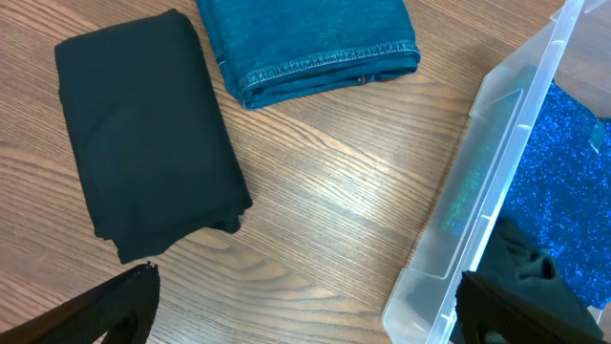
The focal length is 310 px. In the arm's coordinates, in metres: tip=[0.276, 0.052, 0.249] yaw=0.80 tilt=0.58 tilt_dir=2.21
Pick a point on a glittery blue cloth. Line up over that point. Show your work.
Glittery blue cloth: at (557, 204)
Going straight down, the gripper lands at: (282, 229)
Error right in the picture: about 0.291 m
Error up in the picture: about 0.028 m
Picture right, in the arm's axes = (cos(yaw), sin(yaw)) = (cos(0.80), sin(0.80)) = (0.697, 0.717)
Picture up, in the arm's axes = (-sin(yaw), cos(yaw)) = (-0.717, 0.697)
Move = error right * picture right + error up * picture up = 0.291 * (0.697, 0.717) + 0.028 * (-0.717, 0.697) = (0.183, 0.228) m
Goal = tip + move = (0.276, 0.052) + (0.183, 0.228) = (0.459, 0.280) m
Length of the move = sqrt(0.183^2 + 0.228^2) = 0.292 m
Lined up before the move (within 0.02 m)? 0.292 >= 0.02, so no
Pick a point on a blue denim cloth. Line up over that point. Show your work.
Blue denim cloth: at (300, 48)
Going straight down, the gripper lands at: (282, 229)
Error right in the picture: about 0.013 m
Error up in the picture: about 0.183 m
Picture right, in the arm's axes = (cos(yaw), sin(yaw)) = (cos(0.80), sin(0.80)) = (0.697, 0.717)
Picture up, in the arm's axes = (-sin(yaw), cos(yaw)) = (-0.717, 0.697)
Move = error right * picture right + error up * picture up = 0.013 * (0.697, 0.717) + 0.183 * (-0.717, 0.697) = (-0.122, 0.137) m
Goal = tip + move = (0.276, 0.052) + (-0.122, 0.137) = (0.154, 0.189) m
Length of the move = sqrt((-0.122)^2 + 0.137^2) = 0.183 m
Lined up before the move (within 0.02 m)? 0.183 >= 0.02, so no
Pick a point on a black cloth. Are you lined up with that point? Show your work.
Black cloth: at (164, 185)
Going straight down, the gripper lands at: (282, 229)
Error right in the picture: about -0.115 m
Error up in the picture: about 0.044 m
Picture right, in the arm's axes = (cos(yaw), sin(yaw)) = (cos(0.80), sin(0.80)) = (0.697, 0.717)
Picture up, in the arm's axes = (-sin(yaw), cos(yaw)) = (-0.717, 0.697)
Move = error right * picture right + error up * picture up = -0.115 * (0.697, 0.717) + 0.044 * (-0.717, 0.697) = (-0.112, -0.052) m
Goal = tip + move = (0.276, 0.052) + (-0.112, -0.052) = (0.164, 0.000) m
Length of the move = sqrt((-0.112)^2 + (-0.052)^2) = 0.123 m
Lined up (within 0.02 m)? 0.123 >= 0.02, so no
